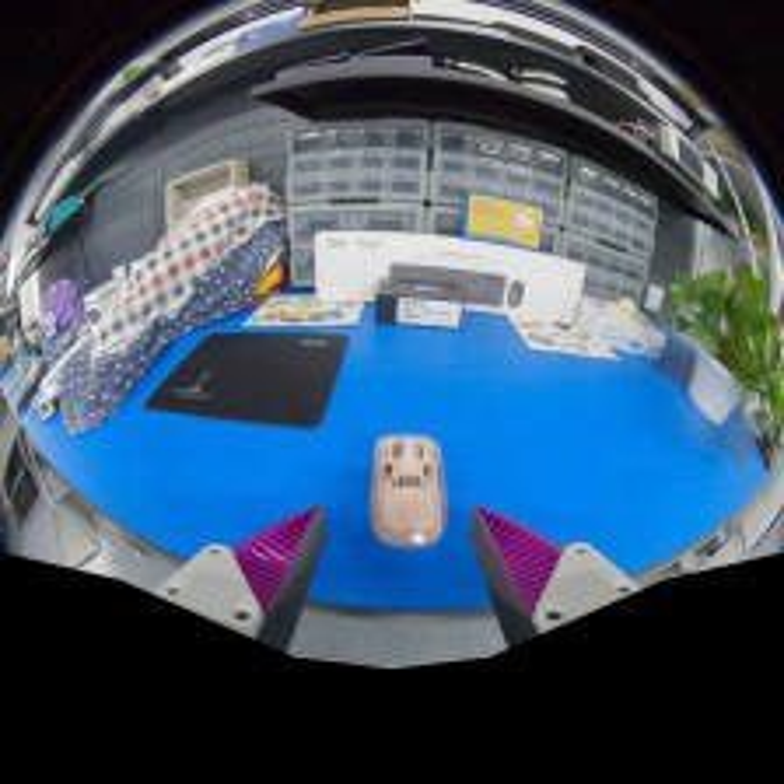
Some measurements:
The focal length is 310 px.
depth reading for the mouse seen at [411, 481]: 234 mm
breadth of the mouse seen at [411, 481]: 55 mm
